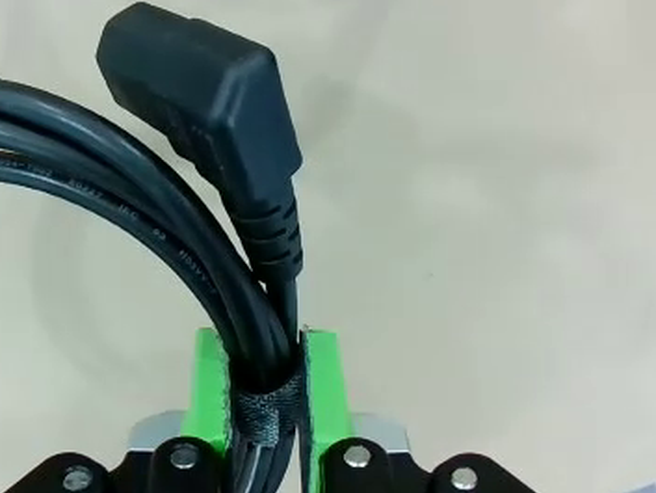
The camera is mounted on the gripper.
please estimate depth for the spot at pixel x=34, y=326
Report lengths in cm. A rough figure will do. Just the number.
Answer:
28
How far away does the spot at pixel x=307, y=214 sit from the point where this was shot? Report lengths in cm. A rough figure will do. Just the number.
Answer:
29
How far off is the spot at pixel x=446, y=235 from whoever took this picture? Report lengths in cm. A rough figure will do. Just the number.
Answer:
31
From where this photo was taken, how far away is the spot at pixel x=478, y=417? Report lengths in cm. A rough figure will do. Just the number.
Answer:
35
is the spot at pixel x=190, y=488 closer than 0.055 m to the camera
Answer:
No.
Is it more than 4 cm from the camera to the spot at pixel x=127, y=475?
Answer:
Yes.
